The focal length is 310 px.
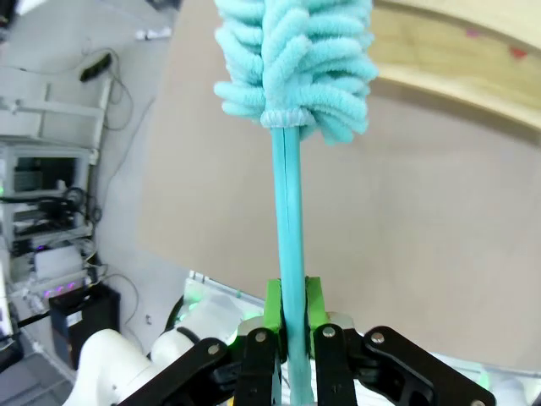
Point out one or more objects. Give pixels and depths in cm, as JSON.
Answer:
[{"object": "teal duster", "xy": [296, 52], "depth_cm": 10.1}]

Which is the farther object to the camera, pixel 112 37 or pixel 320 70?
pixel 112 37

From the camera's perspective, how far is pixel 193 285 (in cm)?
78.6

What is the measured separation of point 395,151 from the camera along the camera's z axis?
1.559 ft

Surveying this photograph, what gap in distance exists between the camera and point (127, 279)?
1.87 metres

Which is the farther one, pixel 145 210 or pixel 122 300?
pixel 122 300

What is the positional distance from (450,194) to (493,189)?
0.08 meters

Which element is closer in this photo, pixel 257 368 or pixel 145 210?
pixel 257 368

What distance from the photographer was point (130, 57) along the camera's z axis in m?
1.70

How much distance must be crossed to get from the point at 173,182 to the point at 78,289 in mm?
1695

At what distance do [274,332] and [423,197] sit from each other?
0.44 meters

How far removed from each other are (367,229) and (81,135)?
217.7 cm

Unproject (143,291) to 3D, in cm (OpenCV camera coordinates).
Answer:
(-86.0, 53.8, 182.5)

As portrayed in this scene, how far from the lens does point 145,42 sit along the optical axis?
164.9 cm

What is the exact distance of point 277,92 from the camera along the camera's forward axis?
0.357ft

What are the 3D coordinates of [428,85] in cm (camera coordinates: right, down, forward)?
(17.7, -14.2, 30.3)

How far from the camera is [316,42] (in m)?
0.11

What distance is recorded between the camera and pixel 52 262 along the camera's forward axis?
168.4 centimetres
